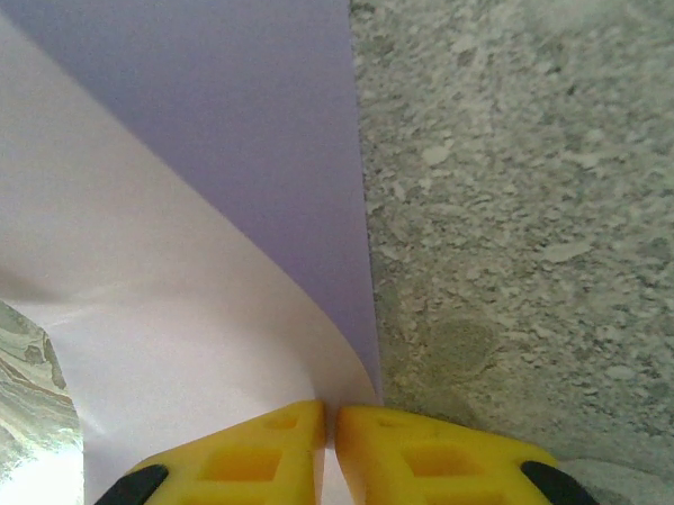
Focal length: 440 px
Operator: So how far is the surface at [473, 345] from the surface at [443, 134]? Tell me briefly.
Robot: The real-world distance between the surface at [473, 345] and the surface at [443, 134] is approximately 3.5 centimeters.
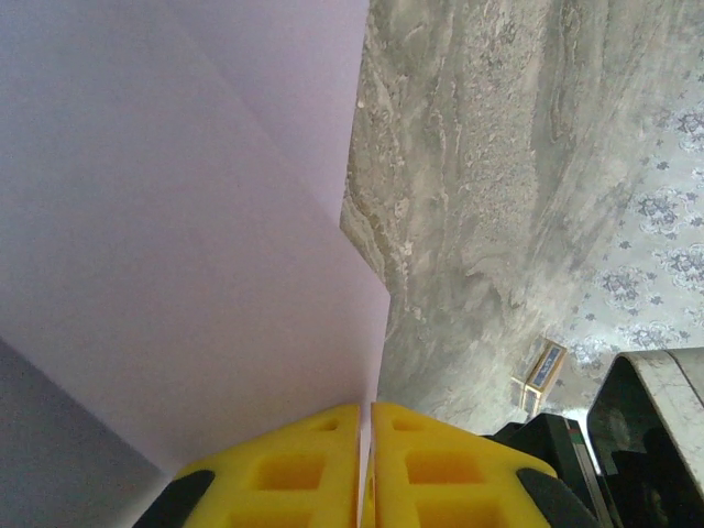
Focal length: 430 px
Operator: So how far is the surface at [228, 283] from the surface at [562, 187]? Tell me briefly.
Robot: The real-world distance between the surface at [228, 283] and the surface at [562, 187] is approximately 22.0 centimeters.
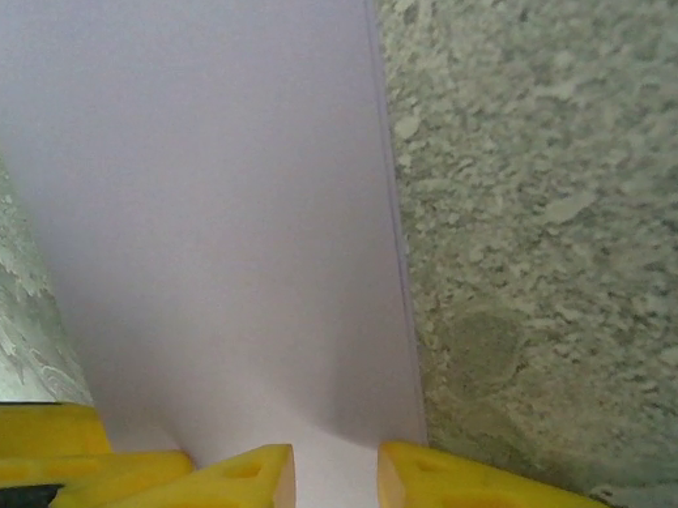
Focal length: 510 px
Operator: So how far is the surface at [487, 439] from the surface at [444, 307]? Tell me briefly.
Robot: The real-world distance between the surface at [487, 439] and the surface at [444, 307] is approximately 2.2 centimeters.
